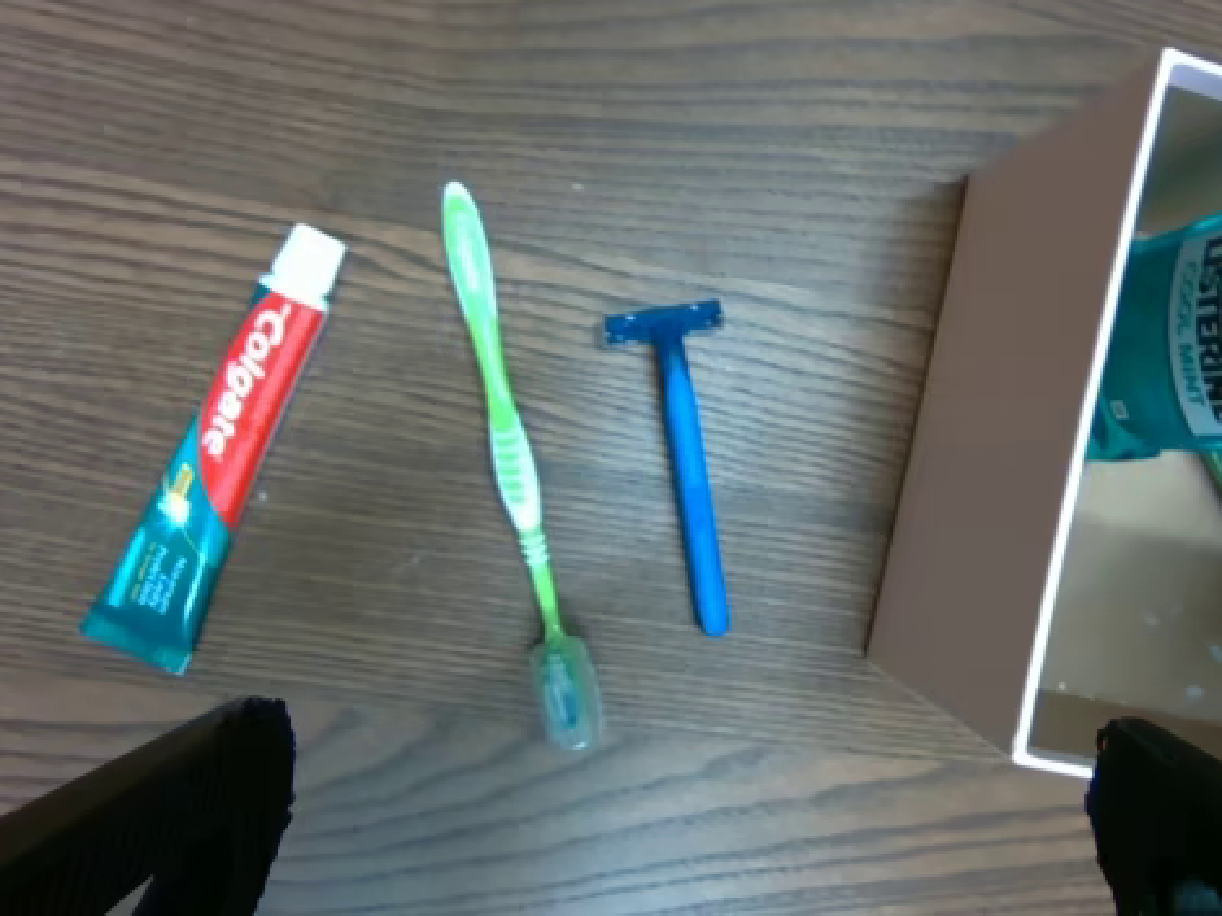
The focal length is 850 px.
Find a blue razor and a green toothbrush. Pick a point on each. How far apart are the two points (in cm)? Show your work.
Blue razor: pixel (660, 328), depth: about 28.2 cm
Green toothbrush: pixel (572, 707), depth: about 26.5 cm
Offset in the image plane: about 12.4 cm
Depth offset = 28.2 - 26.5 = 1.7 cm
Total distance = sqrt(offset in the image plane^2 + depth offset^2) = sqrt(12.4^2 + 1.7^2) = 12.5 cm
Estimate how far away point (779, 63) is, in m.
0.301
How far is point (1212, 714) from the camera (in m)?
0.327
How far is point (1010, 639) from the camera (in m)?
0.218
